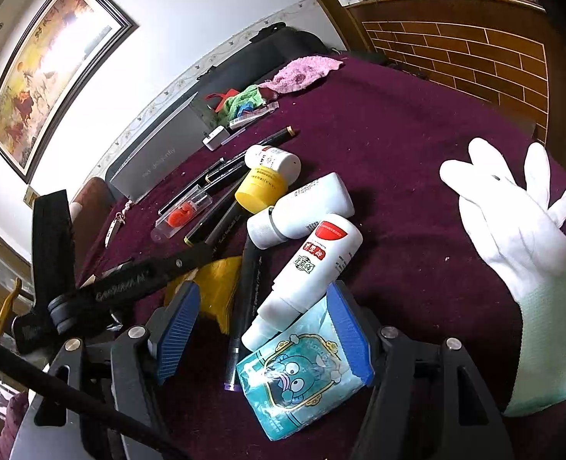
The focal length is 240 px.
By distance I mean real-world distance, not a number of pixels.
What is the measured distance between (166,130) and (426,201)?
0.482m

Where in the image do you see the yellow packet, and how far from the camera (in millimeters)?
[216, 284], 169 millimeters

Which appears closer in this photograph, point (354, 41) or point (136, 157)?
point (136, 157)

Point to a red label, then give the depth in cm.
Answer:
(314, 250), 13.4 cm

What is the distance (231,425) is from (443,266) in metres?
0.163

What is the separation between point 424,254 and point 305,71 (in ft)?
1.275

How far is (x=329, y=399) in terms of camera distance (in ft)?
0.289

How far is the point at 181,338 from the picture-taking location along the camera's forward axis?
0.278 ft

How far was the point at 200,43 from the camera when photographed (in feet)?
3.824

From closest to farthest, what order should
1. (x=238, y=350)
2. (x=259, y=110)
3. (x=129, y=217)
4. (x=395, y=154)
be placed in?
(x=238, y=350)
(x=395, y=154)
(x=259, y=110)
(x=129, y=217)

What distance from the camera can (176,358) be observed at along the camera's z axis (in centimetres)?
7.7

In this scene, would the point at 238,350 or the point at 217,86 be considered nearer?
the point at 238,350

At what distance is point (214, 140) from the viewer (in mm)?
413

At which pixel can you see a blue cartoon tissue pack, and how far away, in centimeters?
(301, 377), 10.2 centimeters

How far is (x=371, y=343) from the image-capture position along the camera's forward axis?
0.071 metres

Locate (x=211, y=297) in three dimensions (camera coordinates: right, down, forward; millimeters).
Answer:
(-52, 50, 165)

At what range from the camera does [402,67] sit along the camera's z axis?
2.638ft

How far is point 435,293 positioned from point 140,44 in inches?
75.17

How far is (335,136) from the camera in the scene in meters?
0.244

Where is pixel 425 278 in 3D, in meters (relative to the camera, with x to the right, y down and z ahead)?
(0.082, 0.028, 0.117)

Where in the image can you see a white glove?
(524,242)
